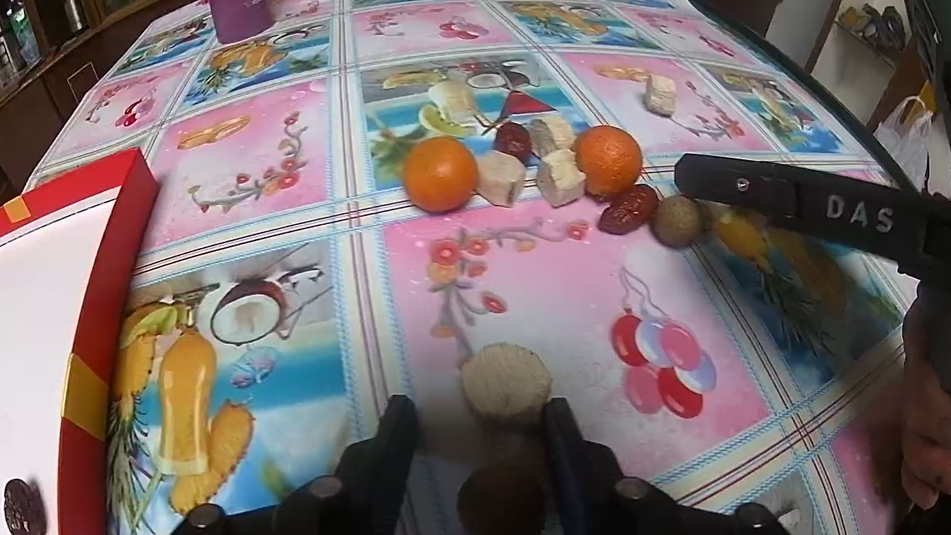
1. Which direction would be a mistaken instruction for sliding from the longan over to the pale cylindrical fruit chunk in this image, left or right?
right
2. If someone meant to list the longan and the pale cylindrical fruit chunk from left to right but mistakenly went right to left, which would they name first, the pale cylindrical fruit chunk or the longan?
the longan
3. If you rotated this photo by 180 degrees, would the pale cylindrical fruit chunk be the lower of the two, compared with the longan?
no
